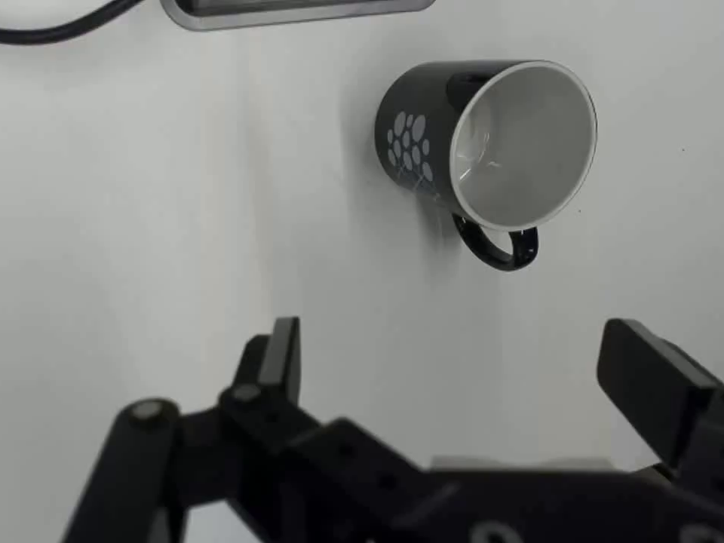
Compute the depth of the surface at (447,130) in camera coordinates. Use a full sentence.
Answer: The range from the camera to the surface at (447,130) is 0.268 m.
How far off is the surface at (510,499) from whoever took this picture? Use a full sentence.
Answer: The surface at (510,499) sits 0.089 m from the camera.
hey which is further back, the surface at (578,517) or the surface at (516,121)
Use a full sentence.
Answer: Comparing the surface at (516,121) and the surface at (578,517), the more distant object is the surface at (516,121).
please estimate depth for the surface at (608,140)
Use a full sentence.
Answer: From the viewpoint of this photo, the surface at (608,140) is 0.415 m away.
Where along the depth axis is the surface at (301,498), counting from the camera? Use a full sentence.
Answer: In this image, the depth of the surface at (301,498) is roughly 0.097 m.
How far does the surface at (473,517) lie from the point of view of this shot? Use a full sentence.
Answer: The surface at (473,517) lies at roughly 0.076 m from the camera.
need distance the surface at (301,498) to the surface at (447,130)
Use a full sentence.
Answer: The distance from the surface at (301,498) to the surface at (447,130) is 0.209 m.
